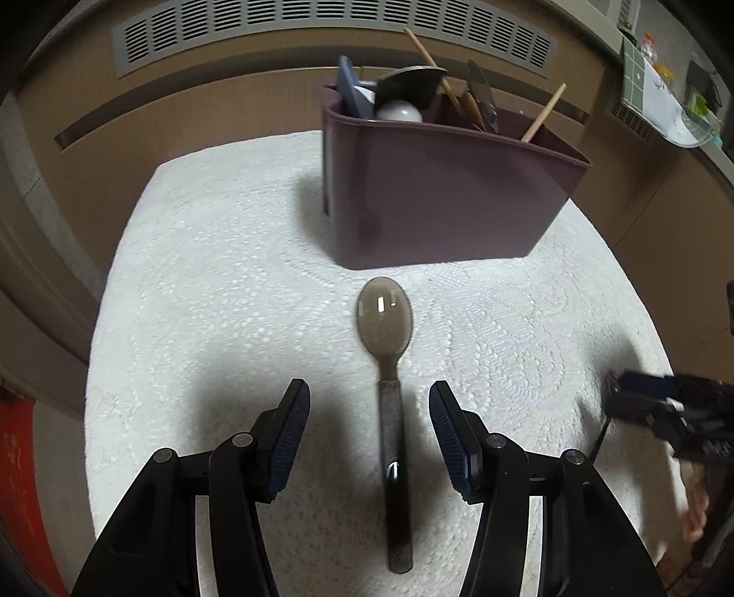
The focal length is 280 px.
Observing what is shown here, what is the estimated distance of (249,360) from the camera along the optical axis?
0.486 ft

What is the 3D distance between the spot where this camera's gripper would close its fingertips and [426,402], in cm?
3.9

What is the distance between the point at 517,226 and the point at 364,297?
0.413ft

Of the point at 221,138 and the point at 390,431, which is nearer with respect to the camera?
the point at 390,431

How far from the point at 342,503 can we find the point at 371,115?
0.657 ft

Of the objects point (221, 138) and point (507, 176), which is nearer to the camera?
point (507, 176)

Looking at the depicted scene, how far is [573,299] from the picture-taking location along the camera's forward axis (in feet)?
0.659

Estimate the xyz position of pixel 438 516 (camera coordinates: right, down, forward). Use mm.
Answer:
(36, 105, 113)

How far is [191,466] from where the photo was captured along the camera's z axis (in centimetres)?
6.4

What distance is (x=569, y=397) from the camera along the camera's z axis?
15.3cm

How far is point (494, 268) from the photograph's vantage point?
0.677 ft

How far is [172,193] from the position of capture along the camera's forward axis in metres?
0.224

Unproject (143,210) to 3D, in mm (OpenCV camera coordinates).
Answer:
(-230, -102, 209)

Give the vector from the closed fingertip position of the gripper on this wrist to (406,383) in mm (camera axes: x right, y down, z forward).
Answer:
(22, 6, 21)

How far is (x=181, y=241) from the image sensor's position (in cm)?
19.0

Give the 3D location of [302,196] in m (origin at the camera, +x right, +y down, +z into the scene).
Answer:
(-0.057, -0.100, 0.229)

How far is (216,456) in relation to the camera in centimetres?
6.4

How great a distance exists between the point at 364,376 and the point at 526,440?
0.107 meters

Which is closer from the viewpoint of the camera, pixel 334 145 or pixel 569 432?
pixel 334 145

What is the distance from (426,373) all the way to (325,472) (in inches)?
3.07

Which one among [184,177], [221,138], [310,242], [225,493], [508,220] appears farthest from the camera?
[221,138]

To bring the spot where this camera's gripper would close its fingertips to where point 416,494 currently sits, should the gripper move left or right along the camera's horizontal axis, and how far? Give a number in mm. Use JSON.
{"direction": "right", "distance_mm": 25}

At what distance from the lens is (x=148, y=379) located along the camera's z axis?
0.131m

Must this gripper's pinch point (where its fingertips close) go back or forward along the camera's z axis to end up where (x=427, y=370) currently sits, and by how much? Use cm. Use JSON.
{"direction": "forward", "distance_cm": 2.6}

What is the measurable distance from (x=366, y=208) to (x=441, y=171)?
0.045 metres

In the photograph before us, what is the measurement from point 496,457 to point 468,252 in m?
0.160

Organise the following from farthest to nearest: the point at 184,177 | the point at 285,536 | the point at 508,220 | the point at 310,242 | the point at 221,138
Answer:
the point at 221,138
the point at 184,177
the point at 310,242
the point at 508,220
the point at 285,536
